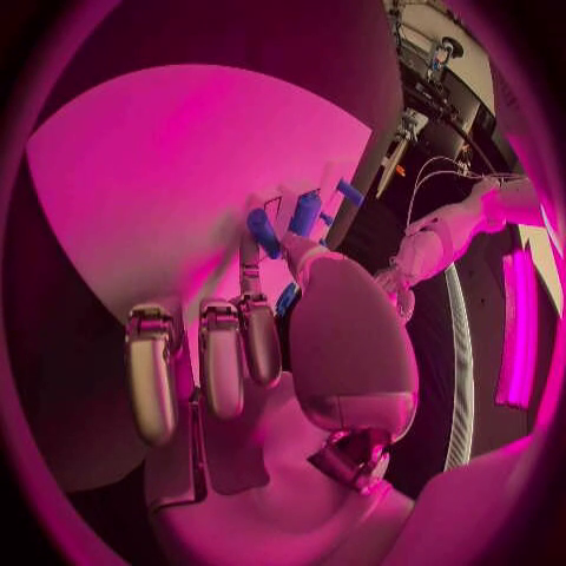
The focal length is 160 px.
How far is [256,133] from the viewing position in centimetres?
8.4

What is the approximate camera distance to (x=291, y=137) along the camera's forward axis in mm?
107

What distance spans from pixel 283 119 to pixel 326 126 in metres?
0.067

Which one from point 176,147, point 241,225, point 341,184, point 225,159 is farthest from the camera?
point 341,184

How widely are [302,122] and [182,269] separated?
130mm

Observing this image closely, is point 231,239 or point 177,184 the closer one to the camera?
point 177,184

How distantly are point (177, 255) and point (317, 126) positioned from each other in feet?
0.484

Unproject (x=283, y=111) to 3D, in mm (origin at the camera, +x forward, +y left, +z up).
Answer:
(86, -3, 94)

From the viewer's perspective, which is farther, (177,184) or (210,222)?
(210,222)

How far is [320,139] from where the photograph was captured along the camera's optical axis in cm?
13.4

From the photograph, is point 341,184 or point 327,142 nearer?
point 327,142

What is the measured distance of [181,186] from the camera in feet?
0.222

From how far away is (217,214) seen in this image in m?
0.098

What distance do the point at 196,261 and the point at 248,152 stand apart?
0.069m

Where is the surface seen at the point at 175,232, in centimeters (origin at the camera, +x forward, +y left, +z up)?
(7.9, 6.1, 2.3)

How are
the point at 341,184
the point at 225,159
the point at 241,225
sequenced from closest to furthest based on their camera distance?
the point at 225,159 < the point at 241,225 < the point at 341,184

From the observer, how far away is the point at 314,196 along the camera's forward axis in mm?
143

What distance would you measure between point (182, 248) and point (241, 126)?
0.226ft

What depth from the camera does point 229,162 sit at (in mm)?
82

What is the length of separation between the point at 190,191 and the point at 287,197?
76 mm

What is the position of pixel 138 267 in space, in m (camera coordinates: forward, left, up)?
(0.068, 0.079, 0.006)

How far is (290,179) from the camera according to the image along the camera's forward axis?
0.453ft

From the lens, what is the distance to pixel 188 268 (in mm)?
101
